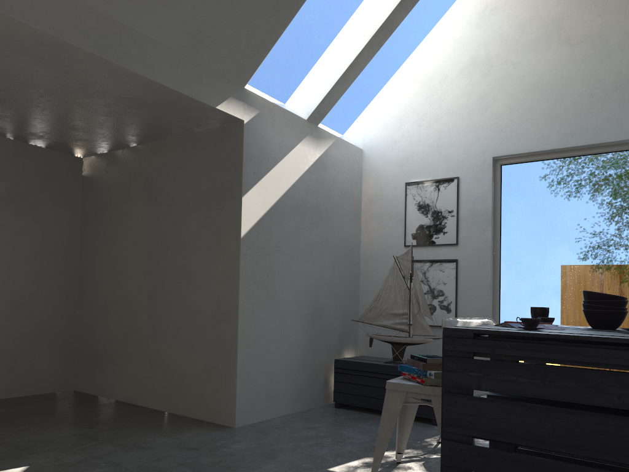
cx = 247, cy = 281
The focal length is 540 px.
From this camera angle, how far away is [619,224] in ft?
12.9

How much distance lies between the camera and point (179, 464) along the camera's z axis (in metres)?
2.82

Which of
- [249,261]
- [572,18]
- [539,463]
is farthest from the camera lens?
[572,18]

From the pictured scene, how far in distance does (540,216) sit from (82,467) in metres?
3.81

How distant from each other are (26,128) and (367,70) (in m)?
10.4

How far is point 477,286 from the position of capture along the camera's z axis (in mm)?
4440

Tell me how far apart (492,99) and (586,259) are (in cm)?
148

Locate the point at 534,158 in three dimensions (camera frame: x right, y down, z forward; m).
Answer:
(2.28, -0.98, 4.27)

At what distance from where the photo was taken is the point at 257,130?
3865 mm

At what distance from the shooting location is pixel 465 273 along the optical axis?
4.51 metres

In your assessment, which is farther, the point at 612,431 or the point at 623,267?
the point at 623,267

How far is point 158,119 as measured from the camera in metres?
3.79

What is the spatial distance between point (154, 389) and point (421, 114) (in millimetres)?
3342

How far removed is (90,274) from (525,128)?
384 cm

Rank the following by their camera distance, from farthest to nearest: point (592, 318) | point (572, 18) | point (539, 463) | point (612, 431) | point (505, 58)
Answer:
point (505, 58) > point (572, 18) > point (592, 318) > point (539, 463) > point (612, 431)

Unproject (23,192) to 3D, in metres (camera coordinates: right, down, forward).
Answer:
(-1.88, -0.75, 4.50)

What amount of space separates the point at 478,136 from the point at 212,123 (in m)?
2.28

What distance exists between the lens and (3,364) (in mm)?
4372

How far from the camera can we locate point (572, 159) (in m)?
4.14

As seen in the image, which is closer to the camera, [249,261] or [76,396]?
[249,261]

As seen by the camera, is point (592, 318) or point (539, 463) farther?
point (592, 318)

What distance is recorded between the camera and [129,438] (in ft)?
10.8

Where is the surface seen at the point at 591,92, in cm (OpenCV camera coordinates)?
(257, -141, 399)
